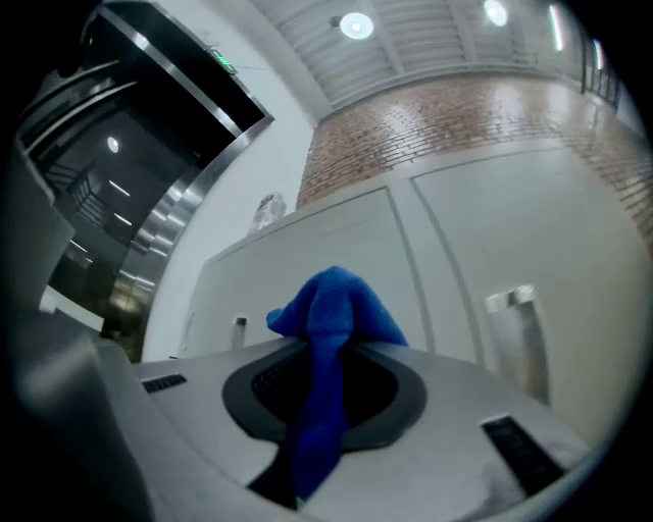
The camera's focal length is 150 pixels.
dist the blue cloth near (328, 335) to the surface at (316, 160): 168cm
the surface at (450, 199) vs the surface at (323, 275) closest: The surface at (323, 275)
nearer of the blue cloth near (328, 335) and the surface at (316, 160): The blue cloth near (328, 335)
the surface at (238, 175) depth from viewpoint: 70cm
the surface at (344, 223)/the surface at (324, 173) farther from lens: The surface at (324, 173)
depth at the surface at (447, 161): 14cm
